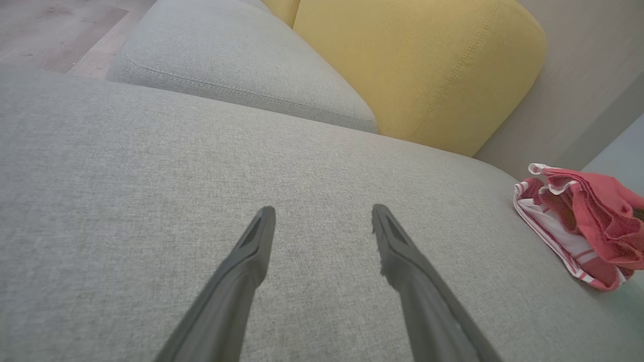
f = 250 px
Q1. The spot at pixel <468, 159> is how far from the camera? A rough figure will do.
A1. 53 cm

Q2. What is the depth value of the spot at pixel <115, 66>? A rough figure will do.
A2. 38 cm

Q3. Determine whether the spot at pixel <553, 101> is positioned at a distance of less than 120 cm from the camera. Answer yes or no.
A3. yes

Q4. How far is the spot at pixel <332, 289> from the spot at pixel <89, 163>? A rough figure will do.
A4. 17 cm

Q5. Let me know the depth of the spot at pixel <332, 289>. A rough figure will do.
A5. 14 cm

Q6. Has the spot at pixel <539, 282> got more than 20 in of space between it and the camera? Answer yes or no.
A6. no

